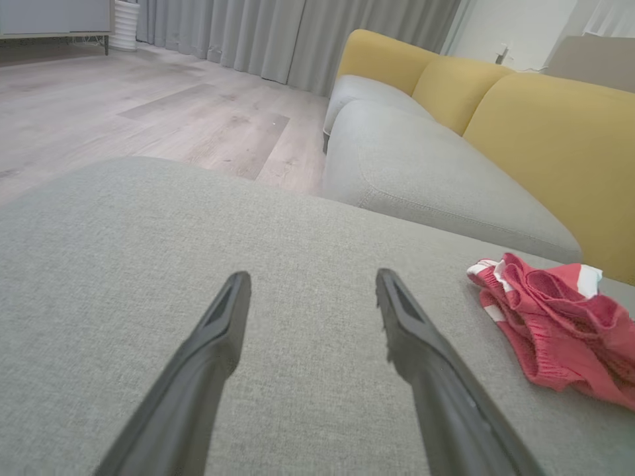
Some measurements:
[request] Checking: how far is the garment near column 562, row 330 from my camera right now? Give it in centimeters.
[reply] 24 cm
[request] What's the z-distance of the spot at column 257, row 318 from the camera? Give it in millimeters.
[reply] 230 mm
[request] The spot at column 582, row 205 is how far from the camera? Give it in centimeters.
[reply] 82 cm
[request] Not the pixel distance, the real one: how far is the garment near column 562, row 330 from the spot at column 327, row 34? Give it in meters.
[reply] 3.79 m
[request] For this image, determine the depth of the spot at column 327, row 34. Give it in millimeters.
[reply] 3362 mm
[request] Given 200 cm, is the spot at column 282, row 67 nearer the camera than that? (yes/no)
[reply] no
